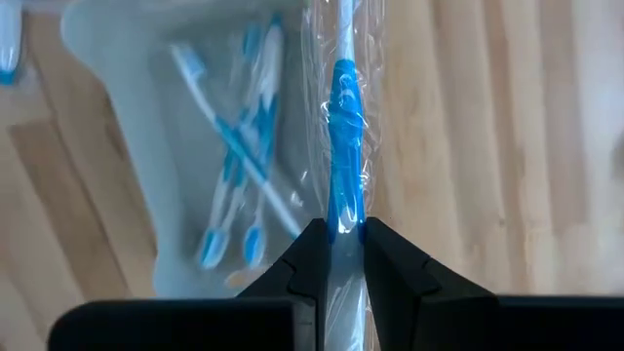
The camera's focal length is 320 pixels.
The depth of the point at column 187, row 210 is 257mm.
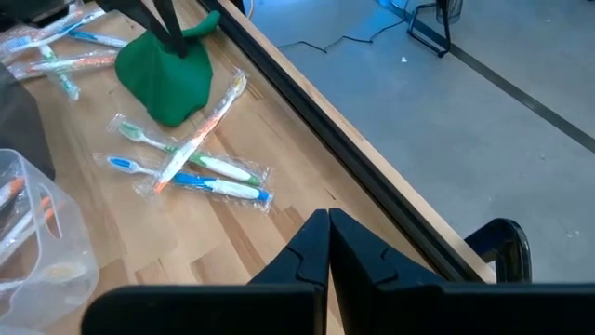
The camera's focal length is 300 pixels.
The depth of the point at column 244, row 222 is 302mm.
